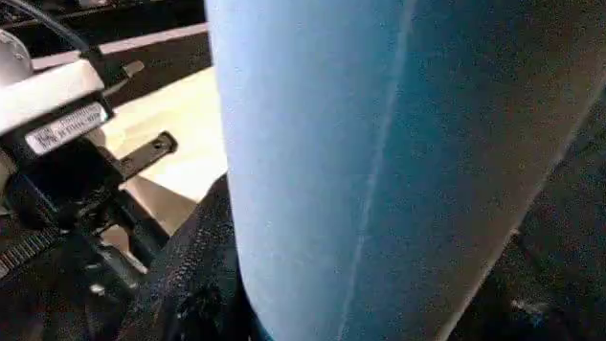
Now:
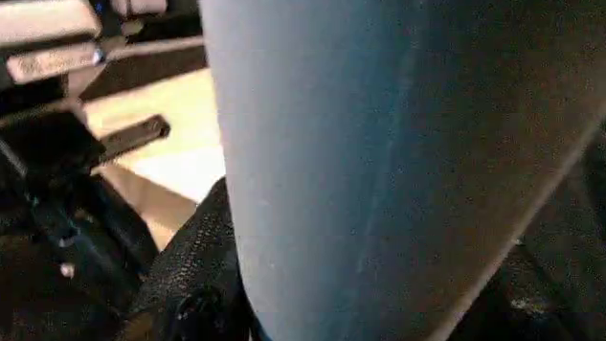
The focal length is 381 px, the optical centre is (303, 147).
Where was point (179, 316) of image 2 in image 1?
on the gripper
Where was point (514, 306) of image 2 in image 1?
on the gripper
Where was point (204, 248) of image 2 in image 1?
on the gripper
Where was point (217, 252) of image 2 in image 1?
on the gripper
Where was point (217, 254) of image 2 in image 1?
on the gripper
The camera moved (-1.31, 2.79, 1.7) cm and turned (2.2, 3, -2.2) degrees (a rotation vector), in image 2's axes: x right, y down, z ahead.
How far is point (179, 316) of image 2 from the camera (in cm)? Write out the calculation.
In image 1: it moves with the camera, so can't triangulate
Estimated depth: about 6.5 cm
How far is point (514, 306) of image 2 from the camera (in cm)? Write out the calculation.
In image 1: it moves with the camera, so can't triangulate
Estimated depth: about 6.9 cm
